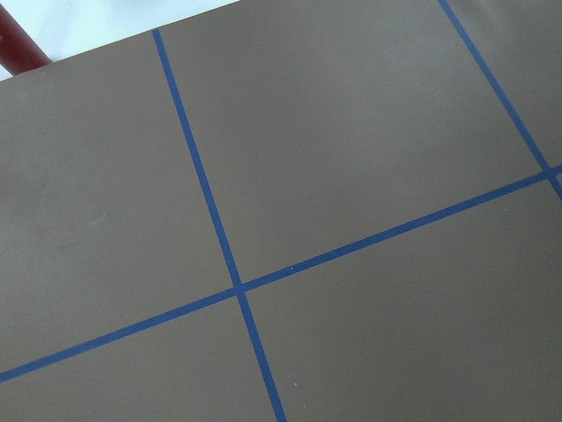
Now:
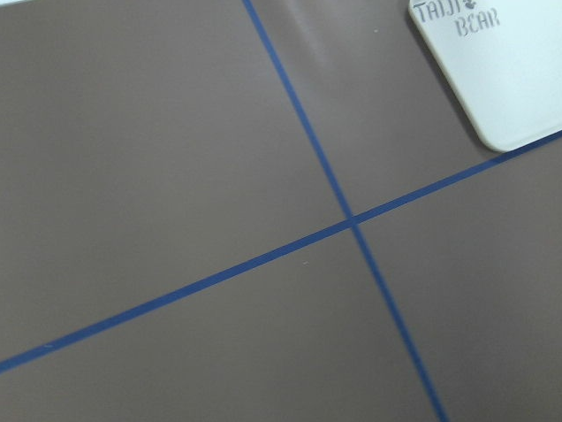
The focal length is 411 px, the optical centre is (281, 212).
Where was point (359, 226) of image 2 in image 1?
[556, 177]
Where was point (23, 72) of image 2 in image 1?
[252, 56]
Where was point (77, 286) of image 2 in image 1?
[306, 223]
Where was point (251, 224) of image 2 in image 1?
[450, 175]
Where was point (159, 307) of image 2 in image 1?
[373, 243]
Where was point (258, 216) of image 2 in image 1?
[456, 168]
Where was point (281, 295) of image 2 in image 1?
[482, 238]
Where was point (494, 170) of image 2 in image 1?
out of view
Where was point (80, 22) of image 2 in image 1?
[292, 13]
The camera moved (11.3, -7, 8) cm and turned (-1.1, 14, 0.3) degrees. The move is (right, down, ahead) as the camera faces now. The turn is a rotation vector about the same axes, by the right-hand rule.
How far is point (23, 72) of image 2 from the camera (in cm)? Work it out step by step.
Match in image 1: (252, 56)
Lens distortion: small
Without the rotation = (252, 56) rotated by (1.1, -14, -0.3) degrees = (146, 39)
Shift in x = 146 - 23 = 123 px
Pixels from centre = 146 - 281 = -135 px
Depth = (focal length · move right - pixels from centre · move ahead) / shift = (411 · 11.3 - (-135) · 8) / 123 = (4644.3 - (-1080)) / 123 = 5724.3 / 123 = 46.5 cm
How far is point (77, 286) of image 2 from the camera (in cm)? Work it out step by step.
Match in image 1: (306, 223)
Lens distortion: small
Without the rotation = (306, 223) rotated by (1.1, -14, -0.3) degrees = (205, 215)
Shift in x = 205 - 77 = 128 px
Pixels from centre = 205 - 281 = -76 px
Depth = (focal length · move right - pixels from centre · move ahead) / shift = (411 · 11.3 - (-76) · 8) / 128 = (4644.3 - (-608)) / 128 = 5252.3 / 128 = 41.0 cm
